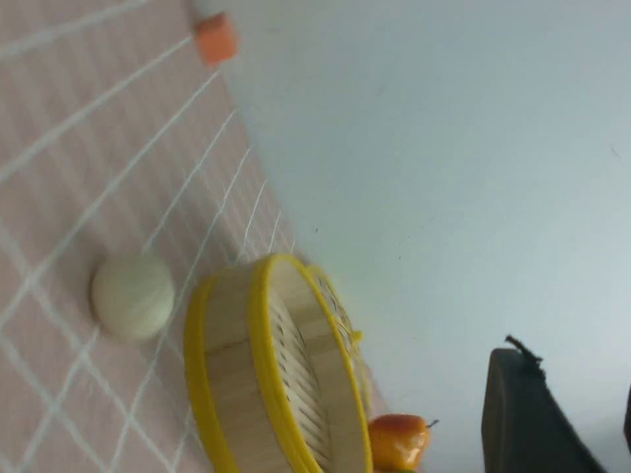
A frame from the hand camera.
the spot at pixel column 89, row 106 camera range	402mm.
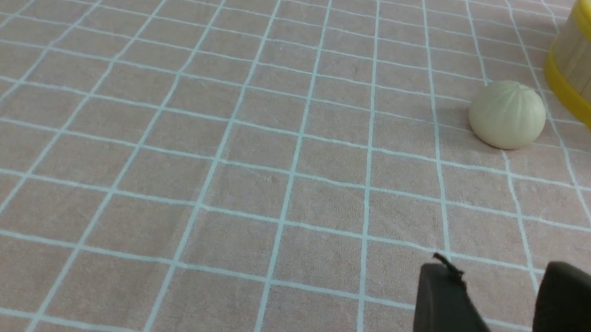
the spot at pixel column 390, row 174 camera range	326mm.
